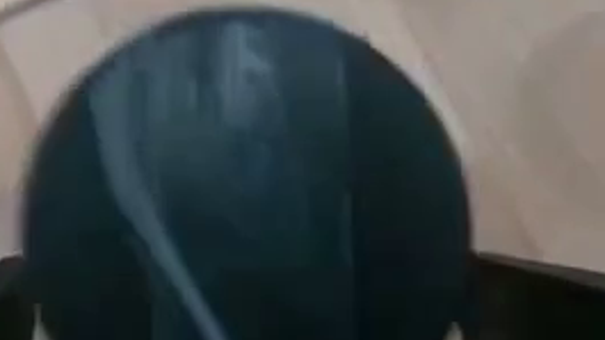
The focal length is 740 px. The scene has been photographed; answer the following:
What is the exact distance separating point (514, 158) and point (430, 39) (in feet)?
0.113

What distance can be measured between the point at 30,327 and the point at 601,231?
13.3 centimetres

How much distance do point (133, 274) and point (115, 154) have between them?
1.3 cm

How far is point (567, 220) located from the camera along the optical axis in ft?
0.596

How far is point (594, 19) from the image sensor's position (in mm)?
188

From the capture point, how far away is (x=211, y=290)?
7.9cm

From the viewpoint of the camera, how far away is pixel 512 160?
0.602ft

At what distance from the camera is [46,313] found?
78 mm

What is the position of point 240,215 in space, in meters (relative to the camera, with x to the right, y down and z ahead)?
(-0.007, 0.005, 0.080)

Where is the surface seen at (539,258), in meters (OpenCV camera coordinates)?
(0.053, 0.020, 0.180)

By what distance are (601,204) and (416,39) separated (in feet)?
0.186

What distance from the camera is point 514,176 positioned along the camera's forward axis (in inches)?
7.20

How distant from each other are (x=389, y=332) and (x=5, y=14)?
0.490ft

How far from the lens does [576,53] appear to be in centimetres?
18.7

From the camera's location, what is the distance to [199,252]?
79mm

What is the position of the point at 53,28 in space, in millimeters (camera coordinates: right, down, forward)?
(-65, -37, 187)

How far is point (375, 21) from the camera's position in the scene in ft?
0.616
